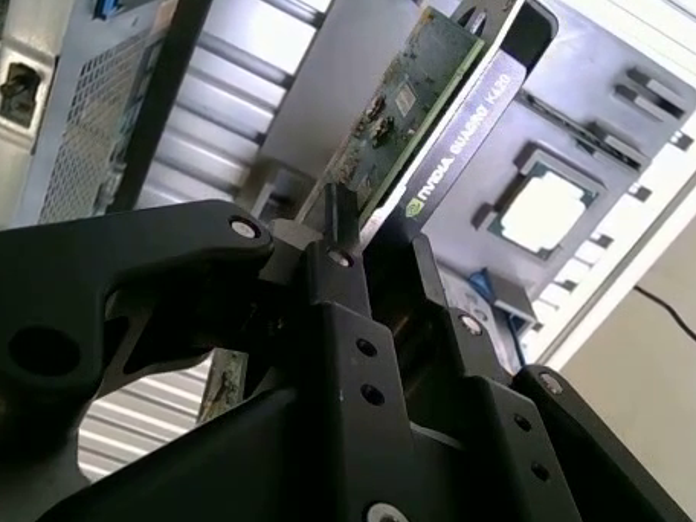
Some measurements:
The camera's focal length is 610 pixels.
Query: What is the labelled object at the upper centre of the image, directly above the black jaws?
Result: An NVIDIA Quadro graphics card
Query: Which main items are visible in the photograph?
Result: Black gripper, graphics card, metal chassis, mesh panel, black cable
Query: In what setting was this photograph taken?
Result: Inside an open metal computer case
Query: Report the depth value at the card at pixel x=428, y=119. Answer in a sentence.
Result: The card at pixel x=428, y=119 sits about 13.0 cm away.
